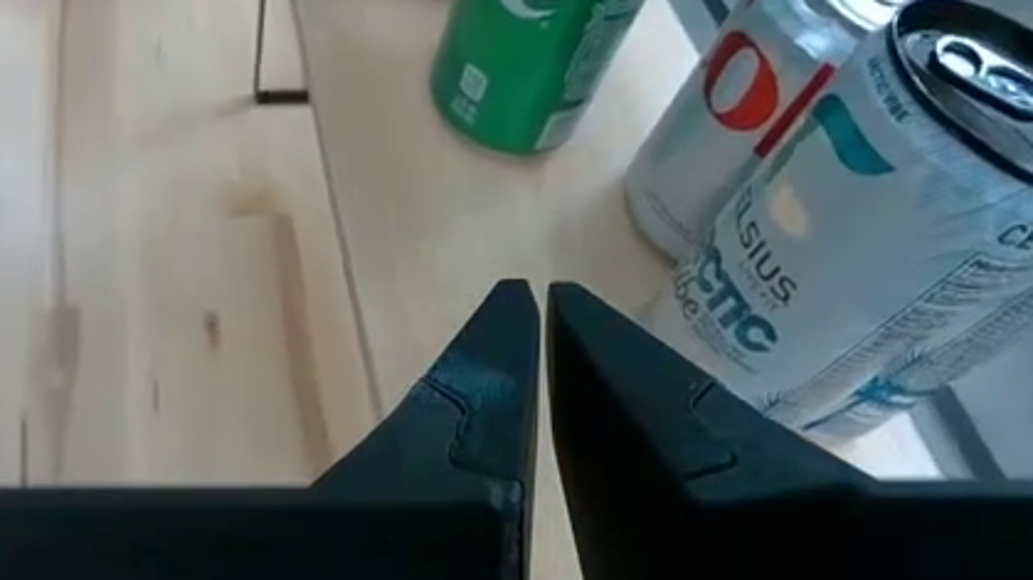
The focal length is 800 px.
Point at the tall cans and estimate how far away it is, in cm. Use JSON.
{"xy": [930, 218], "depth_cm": 15.3}
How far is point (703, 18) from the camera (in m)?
2.17
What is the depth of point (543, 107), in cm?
30.5
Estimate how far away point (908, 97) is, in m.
0.15
